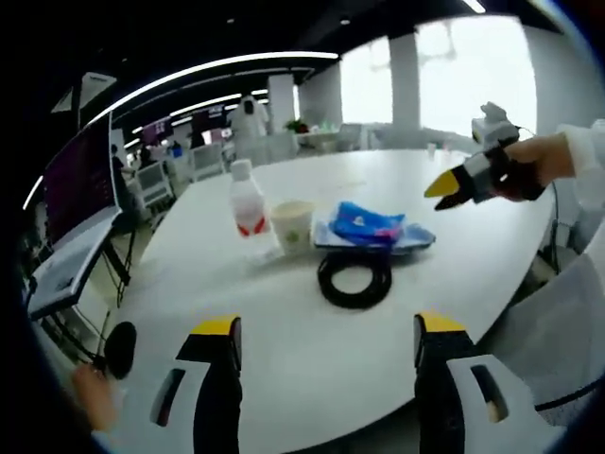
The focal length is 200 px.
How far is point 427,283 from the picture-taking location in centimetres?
27.5

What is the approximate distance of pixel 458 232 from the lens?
0.386 metres

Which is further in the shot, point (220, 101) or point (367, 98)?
point (220, 101)

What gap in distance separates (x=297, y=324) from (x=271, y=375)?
0.077m

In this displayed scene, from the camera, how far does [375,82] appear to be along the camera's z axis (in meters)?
2.889

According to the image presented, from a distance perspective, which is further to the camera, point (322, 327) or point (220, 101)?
point (220, 101)

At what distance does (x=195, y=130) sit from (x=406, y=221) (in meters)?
3.485

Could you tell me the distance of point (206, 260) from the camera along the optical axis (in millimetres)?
356

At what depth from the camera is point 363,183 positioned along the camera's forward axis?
0.677 meters

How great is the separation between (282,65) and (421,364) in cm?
590.1

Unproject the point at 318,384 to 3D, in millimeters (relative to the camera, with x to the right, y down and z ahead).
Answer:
(-5, 158, 166)

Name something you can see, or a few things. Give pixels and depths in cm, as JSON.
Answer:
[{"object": "white table", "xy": [312, 369], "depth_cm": 18.2}, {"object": "white worktop", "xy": [312, 349], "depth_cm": 20.4}]

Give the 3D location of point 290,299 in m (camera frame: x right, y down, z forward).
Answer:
(-0.045, 0.094, 0.272)

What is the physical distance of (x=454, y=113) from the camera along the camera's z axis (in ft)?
6.091

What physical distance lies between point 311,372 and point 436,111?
10.216 feet

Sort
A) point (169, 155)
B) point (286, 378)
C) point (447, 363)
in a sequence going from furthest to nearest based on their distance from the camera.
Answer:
1. point (169, 155)
2. point (286, 378)
3. point (447, 363)

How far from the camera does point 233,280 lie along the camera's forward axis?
1.005 ft

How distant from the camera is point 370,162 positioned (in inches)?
38.54
